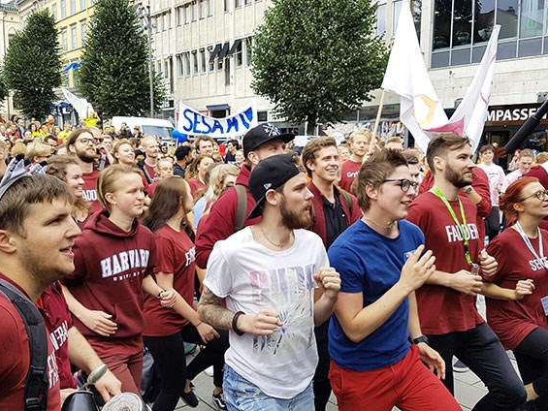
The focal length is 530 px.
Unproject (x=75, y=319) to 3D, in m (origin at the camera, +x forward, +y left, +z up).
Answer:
(3.16, 1.18, -0.68)

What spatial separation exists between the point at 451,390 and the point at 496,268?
2.91ft

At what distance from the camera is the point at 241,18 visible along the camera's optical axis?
36.1 m

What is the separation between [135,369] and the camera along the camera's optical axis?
333cm

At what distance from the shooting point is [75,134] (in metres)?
6.15

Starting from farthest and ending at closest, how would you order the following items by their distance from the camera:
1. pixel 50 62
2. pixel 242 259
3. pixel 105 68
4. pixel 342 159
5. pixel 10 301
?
1. pixel 50 62
2. pixel 105 68
3. pixel 342 159
4. pixel 242 259
5. pixel 10 301

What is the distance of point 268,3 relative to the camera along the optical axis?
33.7 meters

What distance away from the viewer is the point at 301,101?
2531cm

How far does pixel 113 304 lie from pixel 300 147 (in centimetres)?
1457

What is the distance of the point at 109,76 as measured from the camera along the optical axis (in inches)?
1385

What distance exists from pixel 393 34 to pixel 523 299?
2507 cm

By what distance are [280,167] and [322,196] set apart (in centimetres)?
124

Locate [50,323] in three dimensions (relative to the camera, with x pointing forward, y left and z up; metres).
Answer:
(2.18, 0.92, -0.48)

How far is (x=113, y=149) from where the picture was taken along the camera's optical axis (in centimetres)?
745

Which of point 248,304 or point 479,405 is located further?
point 479,405

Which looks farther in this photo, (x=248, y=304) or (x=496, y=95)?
(x=496, y=95)

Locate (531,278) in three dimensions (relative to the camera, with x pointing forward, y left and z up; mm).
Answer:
(3805, -1832, -520)

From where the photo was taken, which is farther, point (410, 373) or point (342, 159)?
point (342, 159)

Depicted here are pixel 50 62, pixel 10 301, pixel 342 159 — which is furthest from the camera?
pixel 50 62

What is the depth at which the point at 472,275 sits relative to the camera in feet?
11.1

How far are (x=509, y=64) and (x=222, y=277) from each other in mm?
22270

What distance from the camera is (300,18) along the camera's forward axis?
24470 mm

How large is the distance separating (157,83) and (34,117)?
43.6 ft
